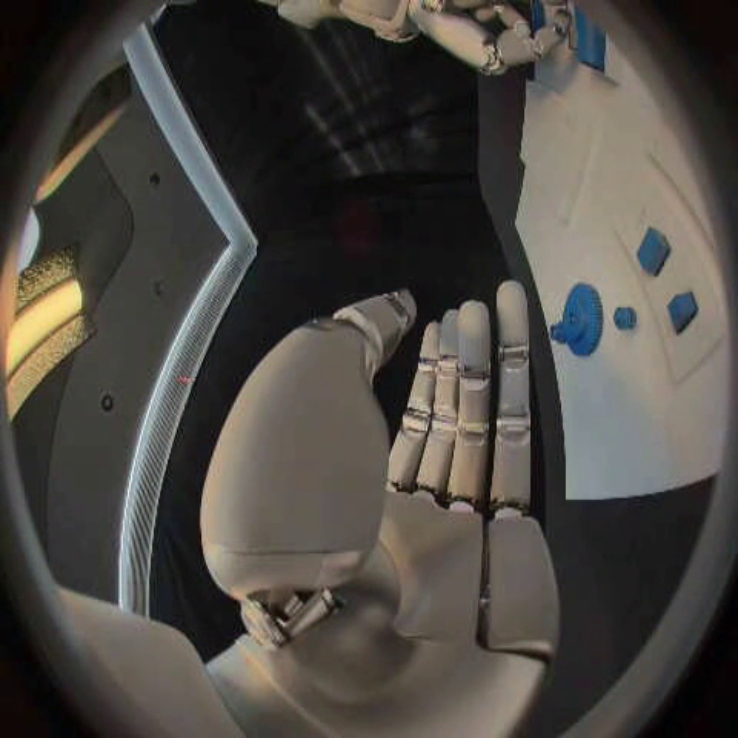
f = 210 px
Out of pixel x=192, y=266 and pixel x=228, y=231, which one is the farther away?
Pixel x=228, y=231.

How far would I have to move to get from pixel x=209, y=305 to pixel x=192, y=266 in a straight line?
~26.0 centimetres.

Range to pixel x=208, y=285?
~116.4 centimetres.

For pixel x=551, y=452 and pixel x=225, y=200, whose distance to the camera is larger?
Pixel x=225, y=200.

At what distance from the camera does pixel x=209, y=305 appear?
~118.1 centimetres.

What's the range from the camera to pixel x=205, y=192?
~106.6 centimetres.

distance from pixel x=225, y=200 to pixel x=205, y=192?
~17.9 centimetres.

